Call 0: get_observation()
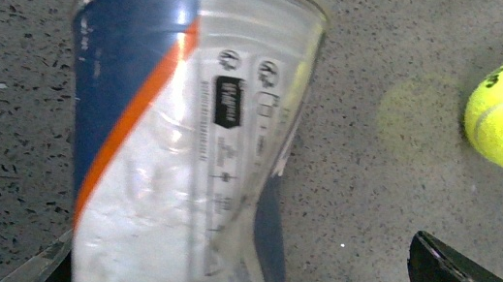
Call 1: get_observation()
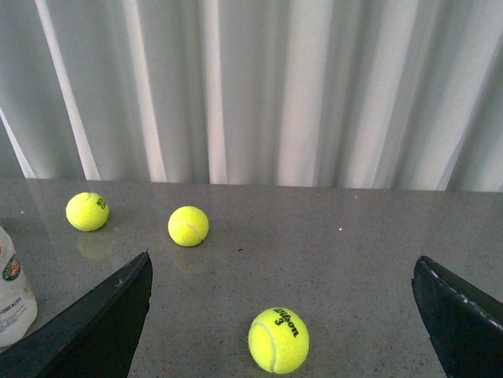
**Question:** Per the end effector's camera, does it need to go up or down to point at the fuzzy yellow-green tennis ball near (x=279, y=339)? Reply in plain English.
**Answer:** Down.

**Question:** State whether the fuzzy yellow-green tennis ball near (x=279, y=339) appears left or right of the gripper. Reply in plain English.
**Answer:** Right.

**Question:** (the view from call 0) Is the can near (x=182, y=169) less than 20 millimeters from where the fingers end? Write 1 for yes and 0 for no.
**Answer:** 0

